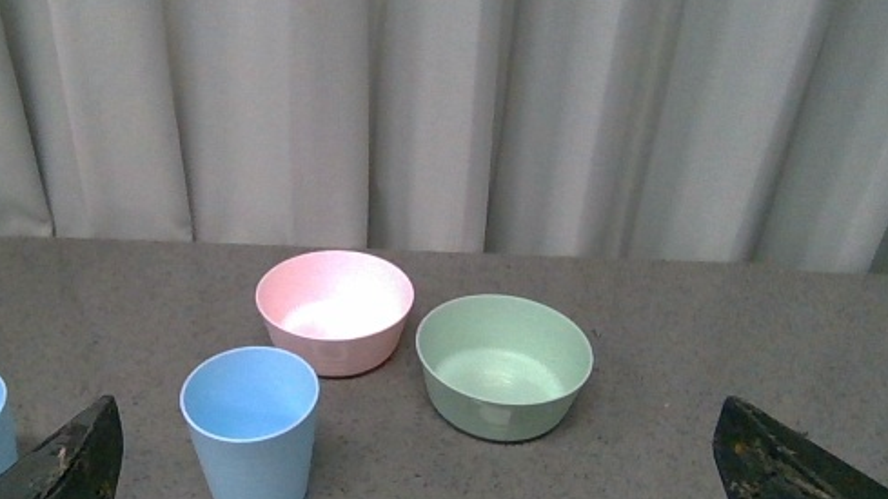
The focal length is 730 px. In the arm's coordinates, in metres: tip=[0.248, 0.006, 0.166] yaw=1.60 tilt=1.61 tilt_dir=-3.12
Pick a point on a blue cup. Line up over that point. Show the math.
Blue cup: pixel (247, 400)
Going straight down, the gripper lands: below the image
Offset right in the image ≈ -0.074 m
Offset up in the image ≈ 0.272 m
Image right, in the arm's axes = (cos(yaw), sin(yaw)) = (cos(1.60), sin(1.60)) = (-0.029, 1.000)
Image up, in the arm's axes = (-sin(yaw), cos(yaw)) = (-1.000, -0.029)
Move = offset right × image right + offset up × image up = -0.074 × (-0.029, 1.000) + 0.272 × (-1.000, -0.029) = (-0.270, -0.082) m
Goal = tip + move = (0.248, 0.006) + (-0.270, -0.082) = (-0.022, -0.076) m
Distance to move = √((-0.270)² + (-0.082)²) = 0.282 m
Lined up to begin with (within 0.02 m)? 0.282 ≥ 0.02, so no
